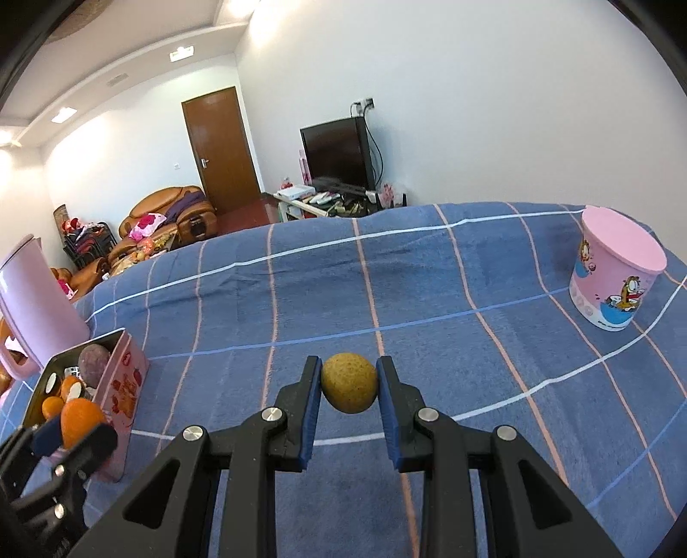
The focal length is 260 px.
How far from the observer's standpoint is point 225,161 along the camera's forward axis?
339.2 centimetres

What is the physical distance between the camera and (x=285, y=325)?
23.3 centimetres

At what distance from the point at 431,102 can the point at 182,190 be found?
11.206 ft

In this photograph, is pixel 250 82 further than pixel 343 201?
Yes

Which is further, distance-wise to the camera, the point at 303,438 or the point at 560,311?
the point at 560,311

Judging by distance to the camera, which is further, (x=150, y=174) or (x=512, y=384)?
(x=150, y=174)

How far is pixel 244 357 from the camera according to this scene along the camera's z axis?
8.36 inches

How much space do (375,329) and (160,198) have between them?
3.899m

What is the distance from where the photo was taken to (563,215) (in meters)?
0.222

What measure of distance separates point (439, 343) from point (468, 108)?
1.085 m

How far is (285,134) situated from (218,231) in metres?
1.512

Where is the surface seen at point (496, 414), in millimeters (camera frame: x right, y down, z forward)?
(93, 73, 132)

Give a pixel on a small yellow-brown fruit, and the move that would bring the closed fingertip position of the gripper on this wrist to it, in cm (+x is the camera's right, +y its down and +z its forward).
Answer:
(349, 388), offset (0.0, 0.1, -2.6)

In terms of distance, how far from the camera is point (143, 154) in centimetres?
258.9

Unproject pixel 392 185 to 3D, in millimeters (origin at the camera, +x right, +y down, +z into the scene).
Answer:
(271, -643, 1425)

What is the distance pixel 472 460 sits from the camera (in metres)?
0.061

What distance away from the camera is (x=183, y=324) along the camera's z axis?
0.812 feet

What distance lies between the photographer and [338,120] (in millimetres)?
1314
